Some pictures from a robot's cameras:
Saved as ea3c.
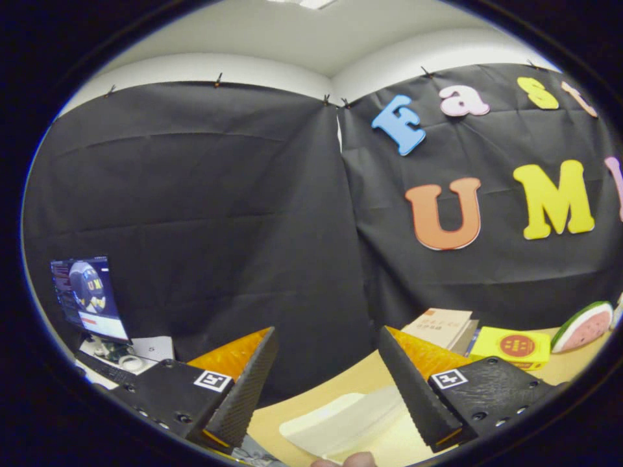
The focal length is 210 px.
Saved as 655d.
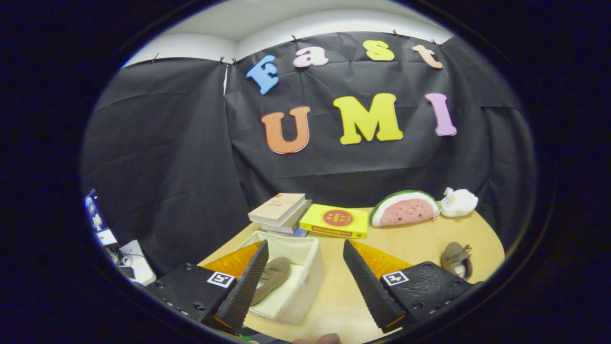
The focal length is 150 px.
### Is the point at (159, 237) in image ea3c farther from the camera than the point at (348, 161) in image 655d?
no

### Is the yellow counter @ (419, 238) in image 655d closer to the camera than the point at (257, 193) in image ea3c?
yes

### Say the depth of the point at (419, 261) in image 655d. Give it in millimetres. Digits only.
296

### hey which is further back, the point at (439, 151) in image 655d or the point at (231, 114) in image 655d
point at (231, 114) in image 655d

